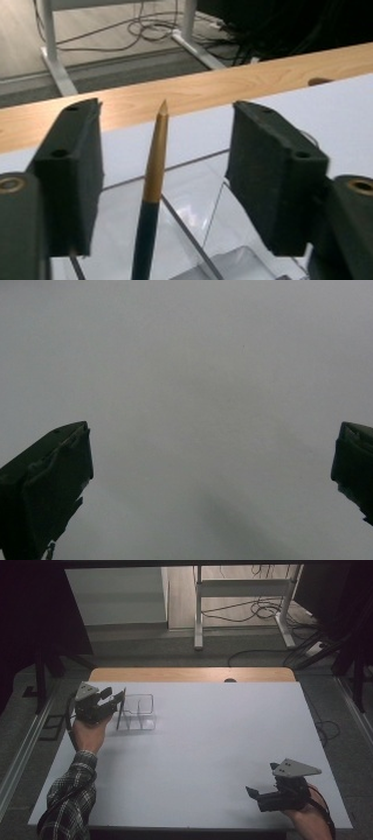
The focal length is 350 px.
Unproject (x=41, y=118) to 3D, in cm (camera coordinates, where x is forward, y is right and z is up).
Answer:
(36.0, -15.3, 2.4)

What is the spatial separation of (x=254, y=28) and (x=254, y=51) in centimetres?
12.6

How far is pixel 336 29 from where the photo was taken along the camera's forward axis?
4.743 feet

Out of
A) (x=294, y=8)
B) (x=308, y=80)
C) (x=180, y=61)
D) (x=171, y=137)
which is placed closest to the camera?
(x=171, y=137)

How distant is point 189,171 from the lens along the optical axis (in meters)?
0.157

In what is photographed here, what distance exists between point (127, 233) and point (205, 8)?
2.060 meters

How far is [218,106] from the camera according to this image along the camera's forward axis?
0.388m

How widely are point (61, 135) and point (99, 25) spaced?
2.223m

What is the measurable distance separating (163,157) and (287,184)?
5.7cm

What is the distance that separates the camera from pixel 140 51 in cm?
195.3

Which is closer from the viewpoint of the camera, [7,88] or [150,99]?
[150,99]

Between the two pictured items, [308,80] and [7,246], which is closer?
[7,246]

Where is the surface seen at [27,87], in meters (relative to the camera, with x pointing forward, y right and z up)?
(1.537, -0.719, 0.240)

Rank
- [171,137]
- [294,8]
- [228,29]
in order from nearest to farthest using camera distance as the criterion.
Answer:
[171,137] < [294,8] < [228,29]

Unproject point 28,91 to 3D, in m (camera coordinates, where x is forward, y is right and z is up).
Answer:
(1.509, -0.699, 0.214)

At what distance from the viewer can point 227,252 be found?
223 millimetres

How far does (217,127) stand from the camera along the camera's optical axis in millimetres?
358

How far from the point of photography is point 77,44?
1.903 metres

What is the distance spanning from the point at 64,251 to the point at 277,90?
16.29 inches

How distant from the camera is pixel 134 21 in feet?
7.366

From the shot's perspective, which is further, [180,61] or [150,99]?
[180,61]

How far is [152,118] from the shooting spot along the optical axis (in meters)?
0.386

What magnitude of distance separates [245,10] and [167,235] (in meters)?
1.871
